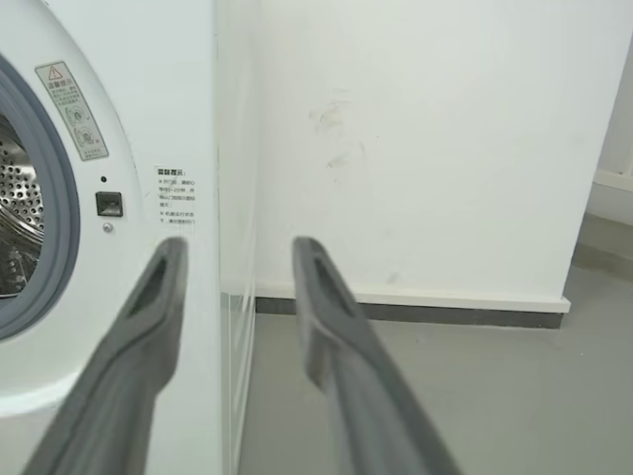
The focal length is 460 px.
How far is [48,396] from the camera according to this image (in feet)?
1.486

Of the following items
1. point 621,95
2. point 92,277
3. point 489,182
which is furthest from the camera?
point 621,95

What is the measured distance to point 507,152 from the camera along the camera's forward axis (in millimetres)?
997

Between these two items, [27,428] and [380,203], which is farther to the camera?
[380,203]

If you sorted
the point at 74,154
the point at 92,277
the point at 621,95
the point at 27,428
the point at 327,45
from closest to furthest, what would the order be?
the point at 74,154 → the point at 92,277 → the point at 27,428 → the point at 327,45 → the point at 621,95

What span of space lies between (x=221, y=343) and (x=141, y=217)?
5.58 inches

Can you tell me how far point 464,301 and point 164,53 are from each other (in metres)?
0.950

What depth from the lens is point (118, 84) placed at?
1.067 ft

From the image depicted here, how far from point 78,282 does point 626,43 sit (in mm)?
1006

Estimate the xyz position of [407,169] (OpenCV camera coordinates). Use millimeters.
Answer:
(184, -142, 1007)

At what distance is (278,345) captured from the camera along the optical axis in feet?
3.358

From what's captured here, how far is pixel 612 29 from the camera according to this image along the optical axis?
2.977 feet

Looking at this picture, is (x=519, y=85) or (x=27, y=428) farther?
(x=519, y=85)

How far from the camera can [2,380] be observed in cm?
46.0

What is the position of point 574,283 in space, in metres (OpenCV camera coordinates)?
(0.677, 0.122, 1.360)

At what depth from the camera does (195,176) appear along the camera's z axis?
35.7 cm

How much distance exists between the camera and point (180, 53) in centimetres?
32.0

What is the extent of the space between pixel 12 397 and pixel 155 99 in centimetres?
37.7

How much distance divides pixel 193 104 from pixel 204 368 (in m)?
0.245

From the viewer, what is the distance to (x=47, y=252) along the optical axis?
397 millimetres

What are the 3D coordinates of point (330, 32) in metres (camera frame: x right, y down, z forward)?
(0.026, -0.394, 0.898)

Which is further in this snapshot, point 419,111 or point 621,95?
point 621,95

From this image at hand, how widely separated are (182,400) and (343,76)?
704 millimetres
